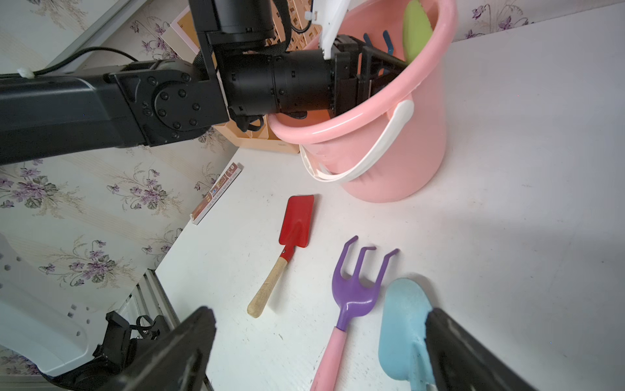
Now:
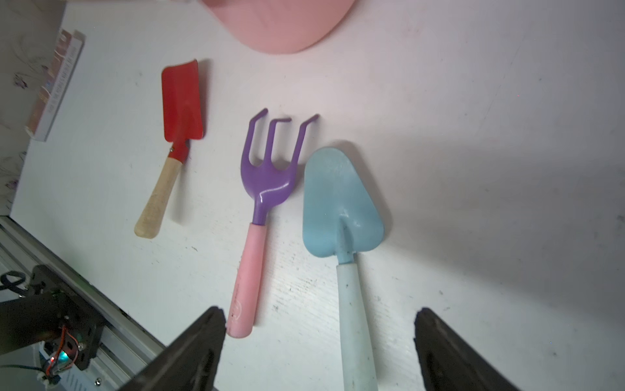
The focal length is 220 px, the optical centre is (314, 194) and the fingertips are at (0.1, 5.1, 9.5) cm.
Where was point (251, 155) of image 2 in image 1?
[342, 269]
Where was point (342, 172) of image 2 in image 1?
[418, 302]
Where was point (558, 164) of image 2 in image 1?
out of view
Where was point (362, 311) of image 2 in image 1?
out of view
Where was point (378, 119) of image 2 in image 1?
[450, 264]
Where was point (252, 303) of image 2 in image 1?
out of view
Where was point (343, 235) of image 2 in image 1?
[416, 362]
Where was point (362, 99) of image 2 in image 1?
[436, 245]
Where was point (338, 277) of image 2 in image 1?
out of view
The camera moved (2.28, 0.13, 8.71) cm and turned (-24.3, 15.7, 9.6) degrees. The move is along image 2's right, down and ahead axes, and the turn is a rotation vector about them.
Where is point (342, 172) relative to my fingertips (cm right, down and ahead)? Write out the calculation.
Same point in image 1: (418, 302)
Lens distortion: small, but non-square pixels can throw off triangulation
Depth ≈ 19.4 cm
Right of the camera = (x − centre x) × depth / focal length = (342 − 314) × 19.4 / 220 = 2.5 cm
Down from the camera = (y − centre y) × depth / focal length = (172 − 194) × 19.4 / 220 = -1.9 cm
From the fingertips = (right, down, depth) − fingertips = (2.5, -1.9, 19.4) − (0.1, 5.1, 9.5) = (2.4, -7.0, 9.9) cm
Between the fingers? no
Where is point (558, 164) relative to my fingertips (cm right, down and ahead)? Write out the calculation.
Same point in image 1: out of view, so can't triangulate
Depth ≈ 15.3 cm
Right of the camera = (x − centre x) × depth / focal length = (558 − 314) × 15.3 / 220 = 17.0 cm
Down from the camera = (y − centre y) × depth / focal length = (164 − 194) × 15.3 / 220 = -2.1 cm
From the fingertips = (right, down, depth) − fingertips = (17.0, -2.1, 15.3) − (0.1, 5.1, 9.5) = (16.9, -7.2, 5.8) cm
Between the fingers? no
